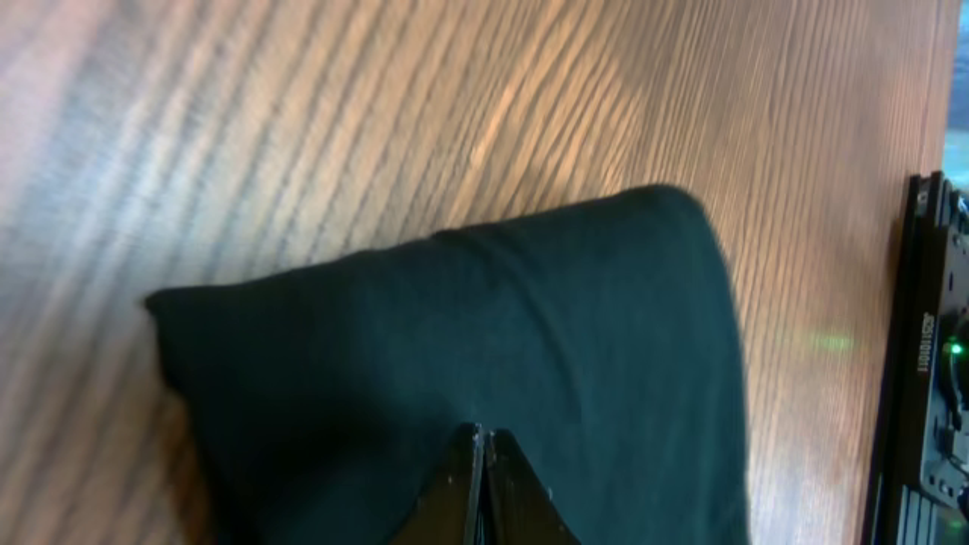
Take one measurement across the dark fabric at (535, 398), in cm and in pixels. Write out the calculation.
Physical size ≈ 17.5 cm
Endpoints: (203, 470), (741, 354)
Size in the image = √((741 − 203)² + (470 − 354)²) = 550 px
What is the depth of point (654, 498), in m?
0.16
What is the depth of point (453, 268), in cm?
13.2
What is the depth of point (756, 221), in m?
0.28
